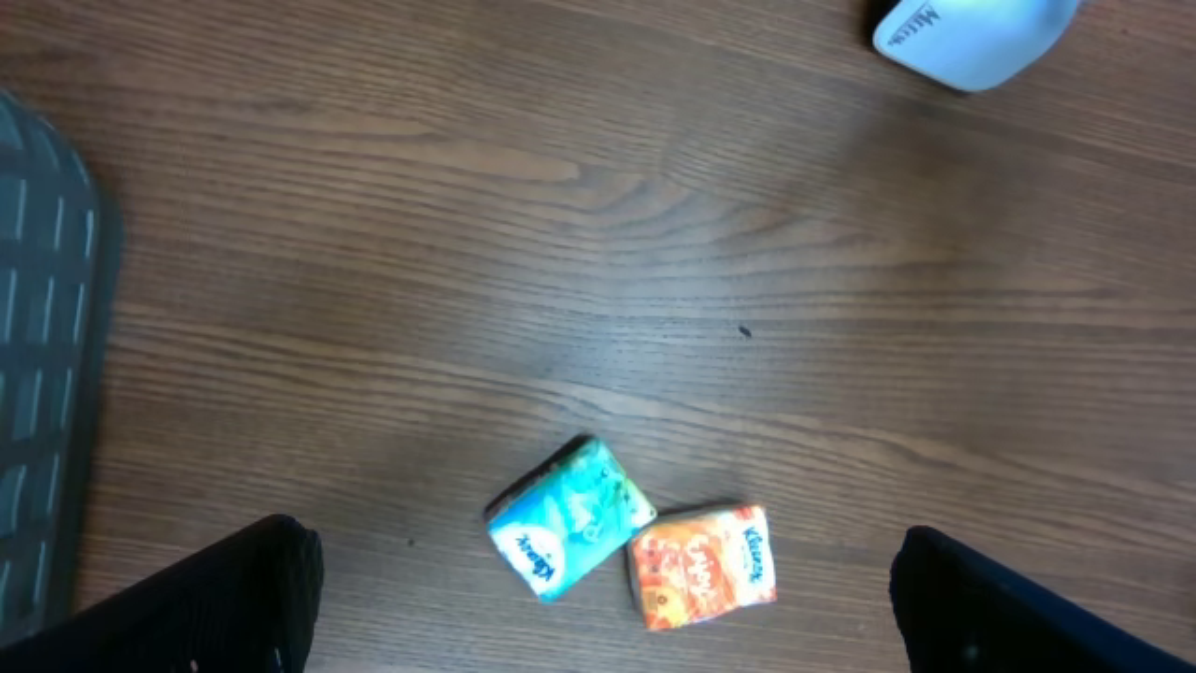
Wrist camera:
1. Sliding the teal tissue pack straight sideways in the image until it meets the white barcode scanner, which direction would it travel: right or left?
Right.
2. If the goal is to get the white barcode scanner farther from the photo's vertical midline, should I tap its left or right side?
Left.
